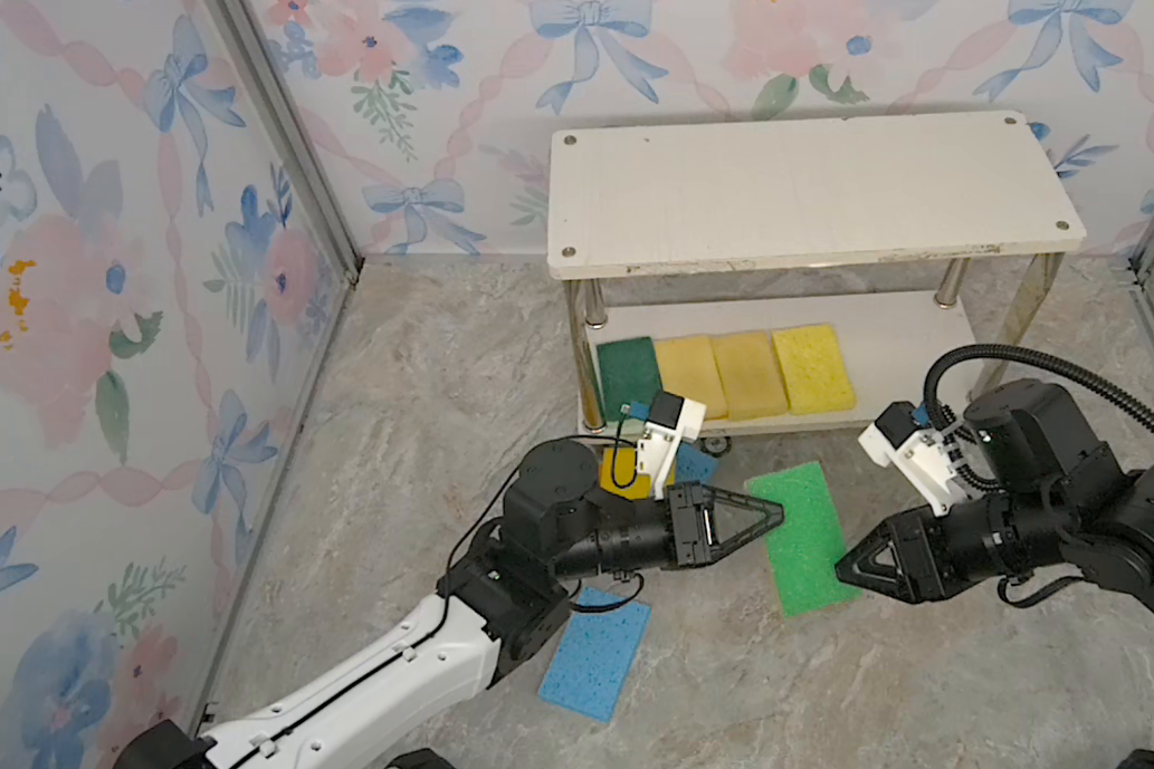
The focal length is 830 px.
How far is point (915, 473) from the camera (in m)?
0.64
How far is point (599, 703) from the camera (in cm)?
82.8
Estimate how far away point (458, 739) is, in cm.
81.8
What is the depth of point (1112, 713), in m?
0.84
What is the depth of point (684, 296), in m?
1.20
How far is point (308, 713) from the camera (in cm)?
47.4
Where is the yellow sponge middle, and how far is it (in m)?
(752, 386), 0.990 m
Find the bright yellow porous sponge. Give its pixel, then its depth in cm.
(816, 377), 100.3 cm
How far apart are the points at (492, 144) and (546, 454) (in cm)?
63.5
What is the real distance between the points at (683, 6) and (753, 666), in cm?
74.2
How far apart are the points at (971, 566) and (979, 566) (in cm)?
0.6
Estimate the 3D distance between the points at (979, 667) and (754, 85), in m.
0.72
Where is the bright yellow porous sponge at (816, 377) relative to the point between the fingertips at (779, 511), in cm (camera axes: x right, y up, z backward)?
7.2, 10.3, -29.6
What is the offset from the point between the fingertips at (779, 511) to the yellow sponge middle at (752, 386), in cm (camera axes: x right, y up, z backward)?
-0.5, 9.3, -28.3
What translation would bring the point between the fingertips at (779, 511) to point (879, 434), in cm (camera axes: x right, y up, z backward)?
7.4, 7.1, 5.0
